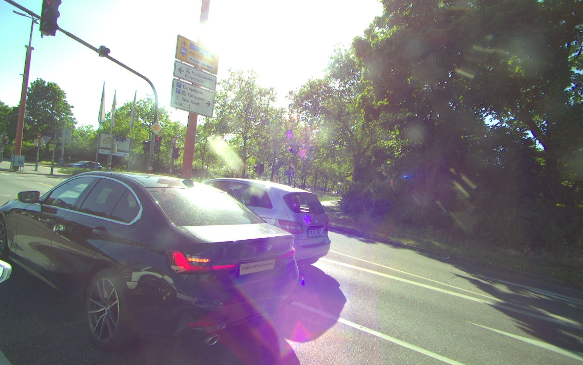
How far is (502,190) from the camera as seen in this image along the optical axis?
14687 mm

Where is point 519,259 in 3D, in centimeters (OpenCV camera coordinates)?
(766, 222, 1013)

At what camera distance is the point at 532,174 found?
1344 cm

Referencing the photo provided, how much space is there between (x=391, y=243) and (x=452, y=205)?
159 inches

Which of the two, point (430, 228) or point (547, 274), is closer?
point (547, 274)

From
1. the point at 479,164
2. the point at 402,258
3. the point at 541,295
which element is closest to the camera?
the point at 541,295

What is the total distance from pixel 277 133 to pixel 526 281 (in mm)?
27350

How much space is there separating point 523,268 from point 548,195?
20.2ft

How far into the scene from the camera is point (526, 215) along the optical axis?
11.1 m

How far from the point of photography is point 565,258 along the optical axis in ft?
32.9

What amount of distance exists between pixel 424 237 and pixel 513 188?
4.60 metres

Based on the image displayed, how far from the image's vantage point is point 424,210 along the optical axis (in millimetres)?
13845

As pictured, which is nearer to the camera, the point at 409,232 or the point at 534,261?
the point at 534,261

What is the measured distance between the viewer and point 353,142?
28.4 metres

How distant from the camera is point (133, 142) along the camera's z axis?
1536 inches

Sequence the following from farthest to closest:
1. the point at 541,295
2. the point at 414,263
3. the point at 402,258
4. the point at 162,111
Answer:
the point at 162,111
the point at 402,258
the point at 414,263
the point at 541,295

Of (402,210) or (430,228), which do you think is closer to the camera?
(430,228)

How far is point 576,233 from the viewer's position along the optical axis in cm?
1045

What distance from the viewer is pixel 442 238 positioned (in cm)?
1225

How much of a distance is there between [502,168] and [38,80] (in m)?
70.7

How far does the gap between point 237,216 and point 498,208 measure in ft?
41.9

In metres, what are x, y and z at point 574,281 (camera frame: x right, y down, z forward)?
(7.42, 2.30, 7.89)

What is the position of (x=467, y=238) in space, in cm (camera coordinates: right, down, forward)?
(698, 183, 1197)
